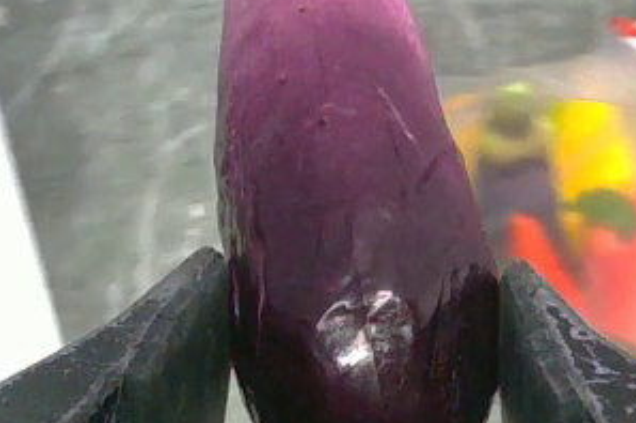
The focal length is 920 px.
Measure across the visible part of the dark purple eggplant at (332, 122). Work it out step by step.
Actual size ~ 3.7 cm
Edge pixels: (218, 134), (443, 112)
Size in the image = sqrt((443 - 218)**2 + (134 - 112)**2) = 226 px
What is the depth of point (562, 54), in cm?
59.9
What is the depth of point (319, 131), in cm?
14.0
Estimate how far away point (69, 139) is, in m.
0.443
